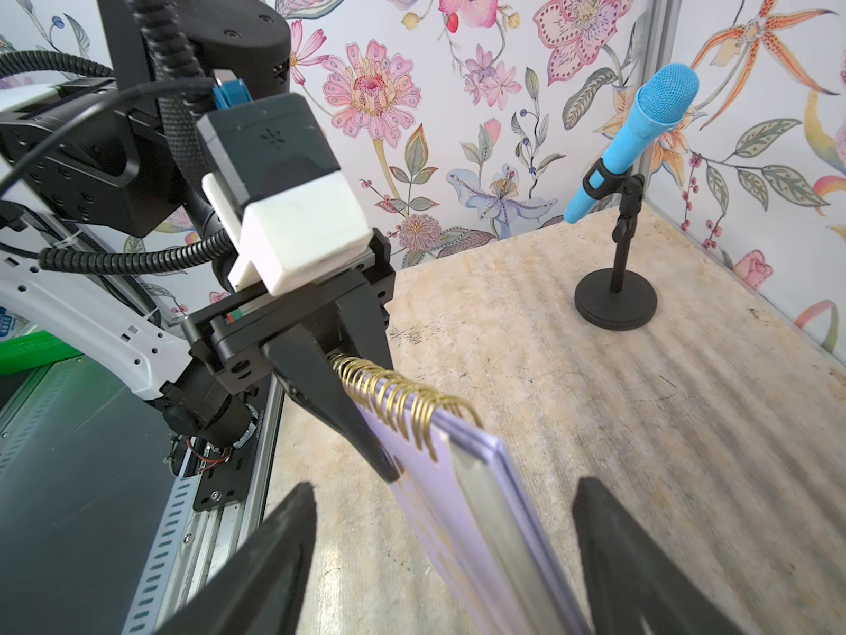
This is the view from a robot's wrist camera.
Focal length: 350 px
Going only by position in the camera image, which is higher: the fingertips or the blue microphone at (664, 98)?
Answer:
the blue microphone at (664, 98)
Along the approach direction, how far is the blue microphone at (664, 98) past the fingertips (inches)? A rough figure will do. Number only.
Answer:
13
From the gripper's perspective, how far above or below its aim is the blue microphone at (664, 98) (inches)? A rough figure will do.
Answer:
up: 4
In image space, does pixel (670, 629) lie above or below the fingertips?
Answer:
below
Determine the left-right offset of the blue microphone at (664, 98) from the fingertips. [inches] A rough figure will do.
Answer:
right: 8
